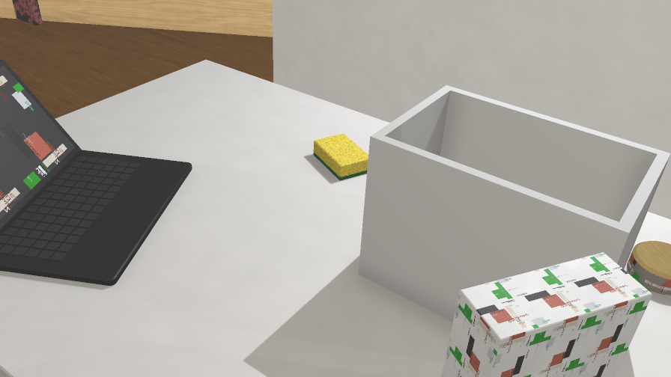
Estimate the distance from the camera to the laptop at (72, 196).
Answer: Roughly 0.952 m.
Estimate the distance from the camera to the sponge at (341, 156).
Answer: Roughly 1.055 m.
Estimate the distance from the camera to the surface at (159, 164).
Answer: Roughly 1.045 m.
Estimate the distance from the camera to the surface at (657, 222).
Answer: Roughly 0.986 m.
